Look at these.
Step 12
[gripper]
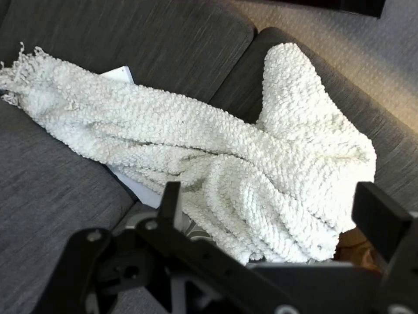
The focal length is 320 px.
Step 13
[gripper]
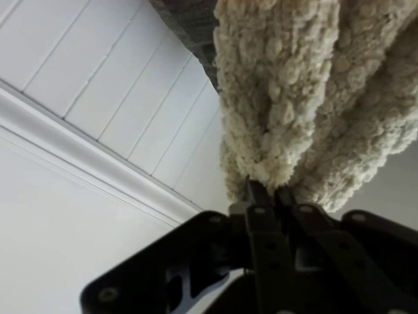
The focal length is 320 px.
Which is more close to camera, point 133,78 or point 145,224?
point 133,78
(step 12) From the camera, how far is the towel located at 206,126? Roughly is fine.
81 centimetres
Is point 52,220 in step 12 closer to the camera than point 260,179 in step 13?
no
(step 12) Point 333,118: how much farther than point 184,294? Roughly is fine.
64 centimetres
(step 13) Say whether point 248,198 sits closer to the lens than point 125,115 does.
yes
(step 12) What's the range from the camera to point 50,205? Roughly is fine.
78 centimetres
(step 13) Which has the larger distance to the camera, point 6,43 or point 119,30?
point 119,30
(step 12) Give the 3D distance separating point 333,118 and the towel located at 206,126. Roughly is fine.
30 centimetres
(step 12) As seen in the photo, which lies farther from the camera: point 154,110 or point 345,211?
point 154,110
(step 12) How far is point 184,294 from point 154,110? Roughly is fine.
77 centimetres
